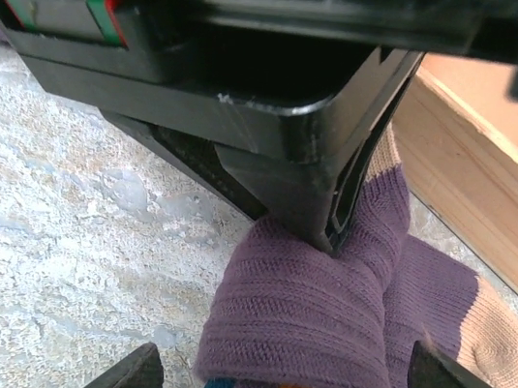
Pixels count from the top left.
Question: From the wrist camera's point of view, how high or low is the sock @ (311,333) relative to the gripper's aim?
Answer: Up: 12 mm

Question: Lateral offset, tool tip to the sock @ (311,333)?
Answer: Right: 6 mm

